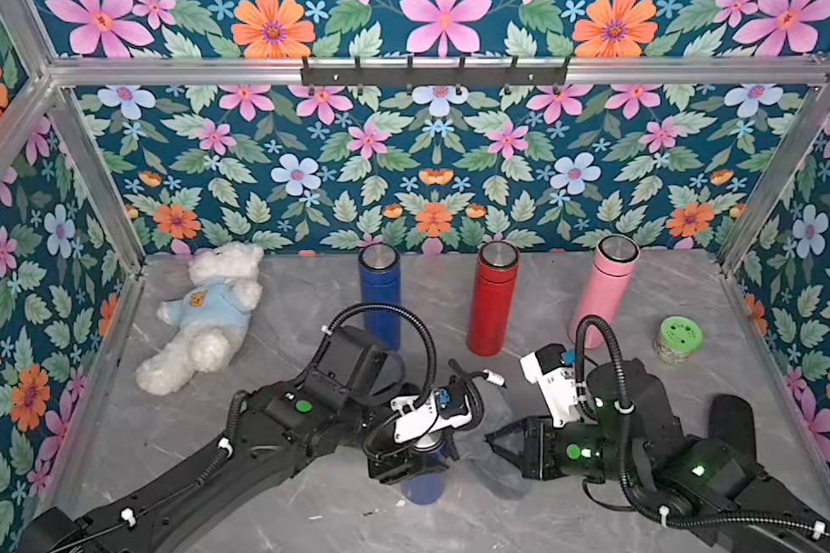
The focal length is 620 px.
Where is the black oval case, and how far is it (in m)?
(731, 419), 0.988 m
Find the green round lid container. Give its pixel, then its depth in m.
(679, 337), 1.044 m
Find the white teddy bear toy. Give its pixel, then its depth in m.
(205, 322), 1.033 m
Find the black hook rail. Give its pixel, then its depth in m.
(411, 77), 0.935 m
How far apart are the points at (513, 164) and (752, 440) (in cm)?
58.8
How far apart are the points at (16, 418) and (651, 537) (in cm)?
93.6
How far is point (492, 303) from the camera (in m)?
0.99
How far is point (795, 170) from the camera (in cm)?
107.3
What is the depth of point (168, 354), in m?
1.01
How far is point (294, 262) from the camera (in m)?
1.24
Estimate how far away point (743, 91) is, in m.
0.99
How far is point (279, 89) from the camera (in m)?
0.99
